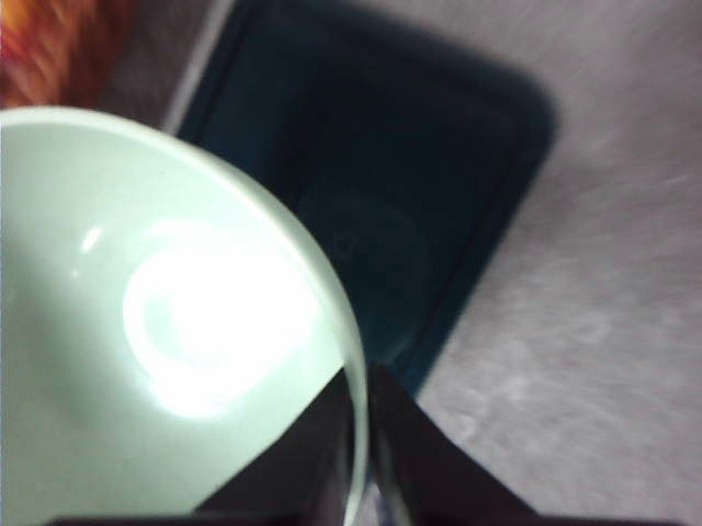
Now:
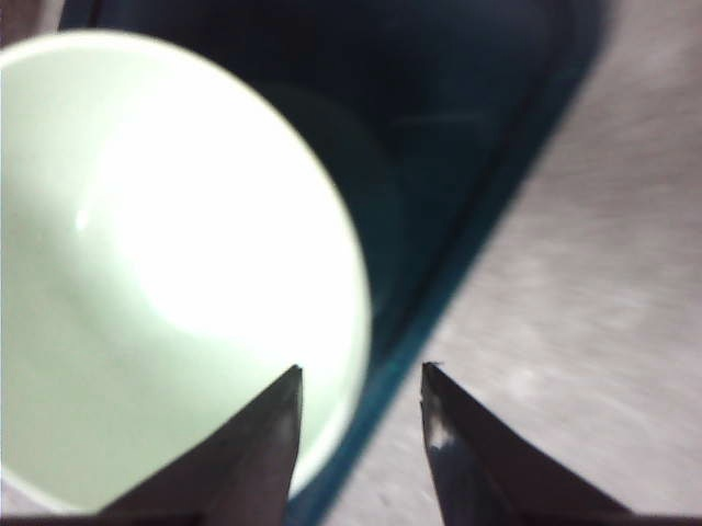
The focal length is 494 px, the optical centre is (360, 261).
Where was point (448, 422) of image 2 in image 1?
on the gripper
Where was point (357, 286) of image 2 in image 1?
moved
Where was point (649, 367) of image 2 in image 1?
[615, 375]
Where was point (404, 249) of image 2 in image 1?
[420, 280]
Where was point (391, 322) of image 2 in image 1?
[411, 337]
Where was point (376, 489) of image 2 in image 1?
hidden
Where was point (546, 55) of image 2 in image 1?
[517, 144]
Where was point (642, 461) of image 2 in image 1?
[618, 458]
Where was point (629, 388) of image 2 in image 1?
[600, 393]
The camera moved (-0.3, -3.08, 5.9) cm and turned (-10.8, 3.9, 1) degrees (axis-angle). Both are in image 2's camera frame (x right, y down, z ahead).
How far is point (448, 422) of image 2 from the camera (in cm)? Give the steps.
Match in image 1: it moves with the camera, so can't triangulate
Depth by eye ≈ 9.5 cm
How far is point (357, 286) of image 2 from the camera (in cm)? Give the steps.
Match in image 1: it moved, so can't triangulate
Depth by eye ≈ 12.2 cm
